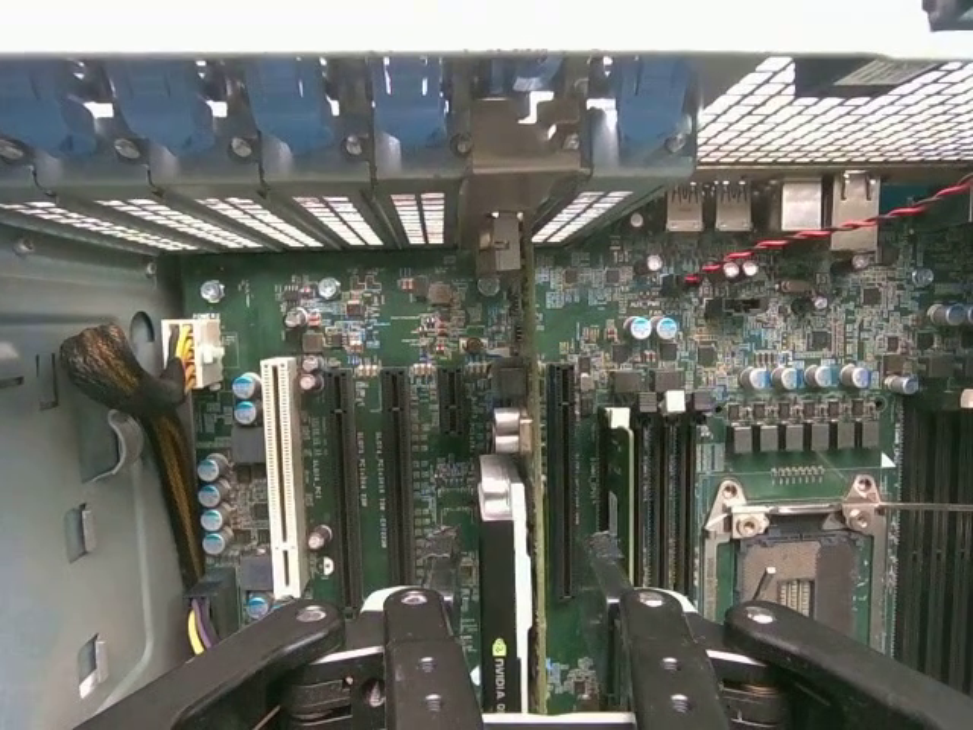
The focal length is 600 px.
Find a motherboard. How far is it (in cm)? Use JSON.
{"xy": [715, 406], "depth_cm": 23.0}
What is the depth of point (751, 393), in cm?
23.3
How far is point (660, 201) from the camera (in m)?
0.216
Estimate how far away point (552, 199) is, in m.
0.135
